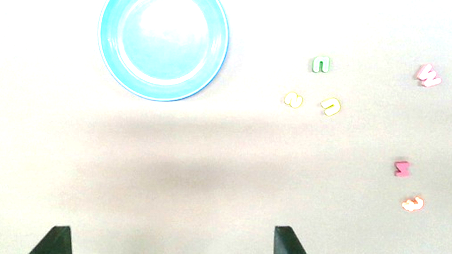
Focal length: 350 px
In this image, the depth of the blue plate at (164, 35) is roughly 541mm.
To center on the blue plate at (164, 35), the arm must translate left.
